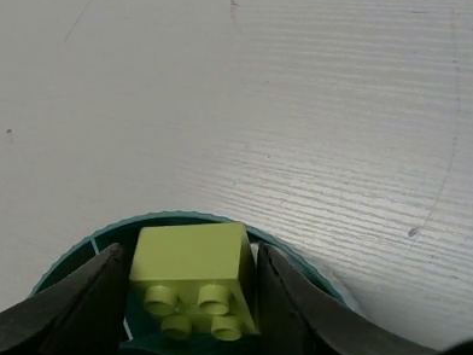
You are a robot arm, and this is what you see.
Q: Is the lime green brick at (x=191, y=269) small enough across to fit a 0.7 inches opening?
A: nope
